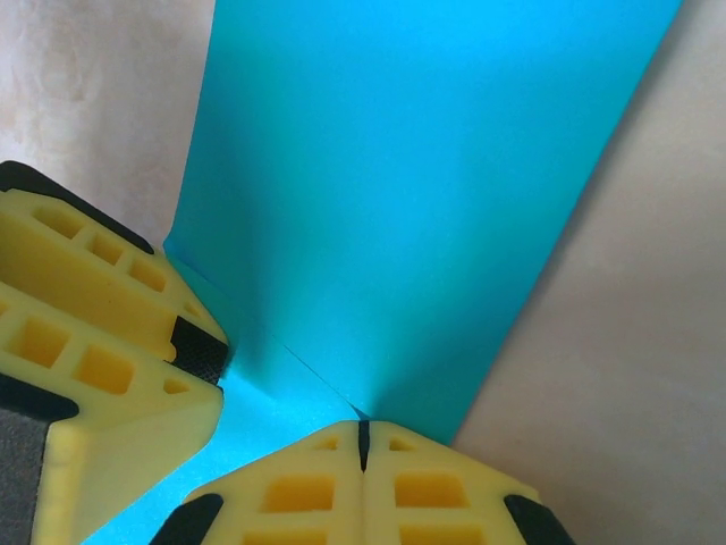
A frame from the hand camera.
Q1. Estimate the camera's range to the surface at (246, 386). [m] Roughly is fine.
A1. 0.12 metres

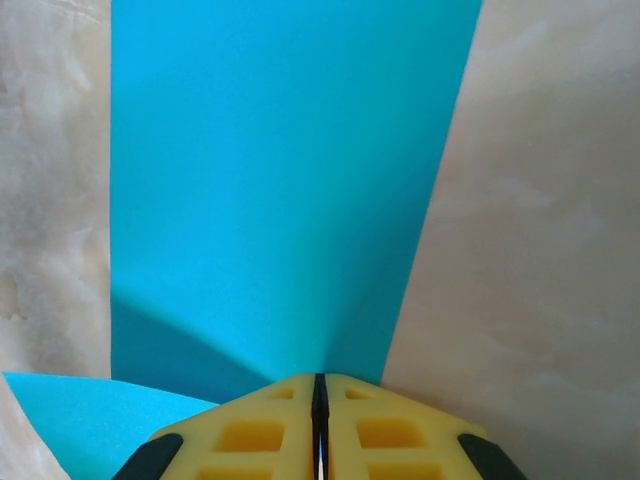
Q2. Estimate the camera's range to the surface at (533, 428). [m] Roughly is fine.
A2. 0.07 metres

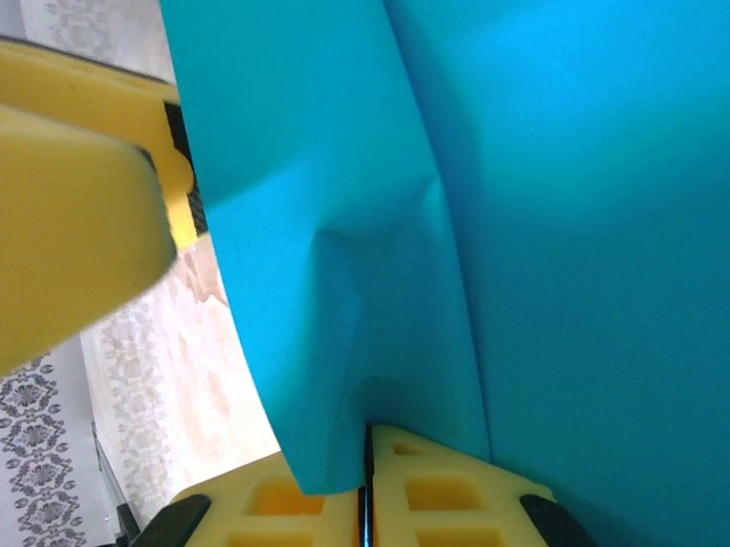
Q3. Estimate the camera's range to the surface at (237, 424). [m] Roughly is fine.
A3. 0.17 metres

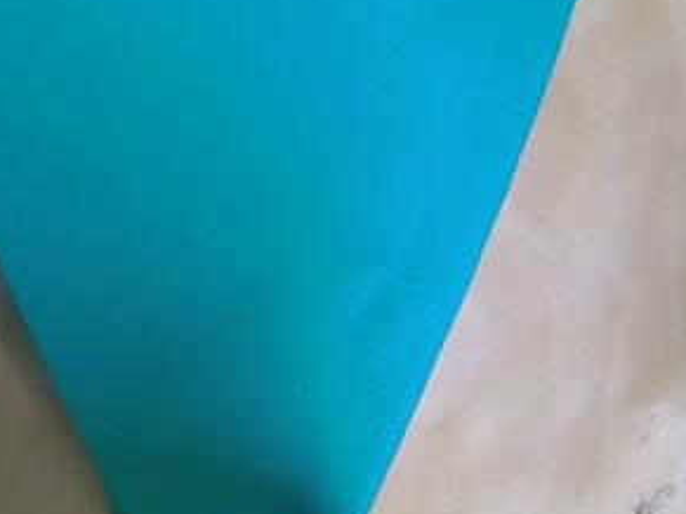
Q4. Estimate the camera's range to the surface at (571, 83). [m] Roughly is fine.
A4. 0.11 metres

